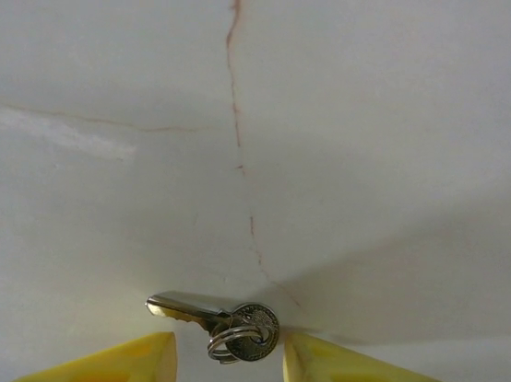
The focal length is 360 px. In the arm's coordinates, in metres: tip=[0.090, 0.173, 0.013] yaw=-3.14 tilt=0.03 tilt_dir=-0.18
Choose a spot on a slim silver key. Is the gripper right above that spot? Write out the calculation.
Slim silver key: at (210, 319)
Going straight down, the gripper lands at: (231, 348)
Gap right in the image ≈ -0.005 m
Gap up in the image ≈ 0.008 m
Image right, in the arm's axes = (cos(yaw), sin(yaw)) = (cos(-3.14), sin(-3.14)) = (-1.000, -0.002)
Image up, in the arm's axes = (-sin(yaw), cos(yaw)) = (0.002, -1.000)
Move = gap right × image right + gap up × image up = -0.005 × (-1.000, -0.002) + 0.008 × (0.002, -1.000) = (0.005, -0.008) m
Goal = tip + move = (0.090, 0.173) + (0.005, -0.008) = (0.095, 0.165) m
Length of the move = √(0.005² + (-0.008)²) = 0.009 m
Lined up (within 0.02 m)? 0.009 < 0.02, so yes
